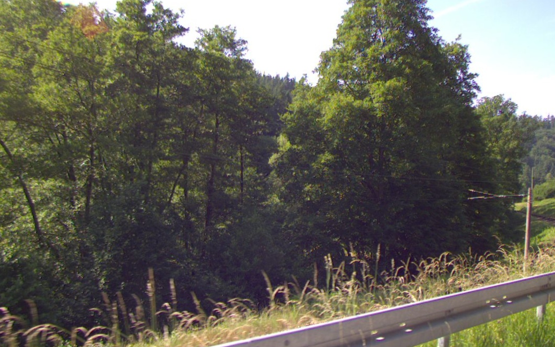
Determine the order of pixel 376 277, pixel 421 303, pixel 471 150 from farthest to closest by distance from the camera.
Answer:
pixel 471 150
pixel 376 277
pixel 421 303

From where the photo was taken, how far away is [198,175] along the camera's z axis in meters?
50.4

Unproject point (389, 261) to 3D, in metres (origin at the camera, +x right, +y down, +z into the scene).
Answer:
(10.48, 7.94, 48.85)

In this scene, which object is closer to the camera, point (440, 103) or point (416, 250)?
point (440, 103)

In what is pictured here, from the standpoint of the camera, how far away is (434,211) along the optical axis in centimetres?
4399

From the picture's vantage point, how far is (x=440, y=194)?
45445 mm

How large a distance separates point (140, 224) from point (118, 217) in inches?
59.9

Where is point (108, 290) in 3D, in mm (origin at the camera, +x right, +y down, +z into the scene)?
(-8577, 5716, 26094)

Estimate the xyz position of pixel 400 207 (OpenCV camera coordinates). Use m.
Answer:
(10.02, 2.67, 42.51)

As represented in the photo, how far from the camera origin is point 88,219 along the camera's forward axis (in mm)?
29184

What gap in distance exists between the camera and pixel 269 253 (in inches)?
1282

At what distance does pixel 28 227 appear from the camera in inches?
1385

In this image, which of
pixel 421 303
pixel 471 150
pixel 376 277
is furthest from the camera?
pixel 471 150

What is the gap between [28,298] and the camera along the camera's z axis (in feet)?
72.6

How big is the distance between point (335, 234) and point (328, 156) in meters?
6.33

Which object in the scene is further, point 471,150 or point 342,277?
point 471,150

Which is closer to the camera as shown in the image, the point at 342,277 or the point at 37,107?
the point at 37,107

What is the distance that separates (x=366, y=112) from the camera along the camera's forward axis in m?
40.0

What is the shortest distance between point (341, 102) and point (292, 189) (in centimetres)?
802

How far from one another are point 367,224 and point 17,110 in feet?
91.9

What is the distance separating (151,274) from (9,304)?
725 cm

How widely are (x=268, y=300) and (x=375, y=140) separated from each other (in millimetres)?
15120

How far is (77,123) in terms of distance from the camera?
103 feet
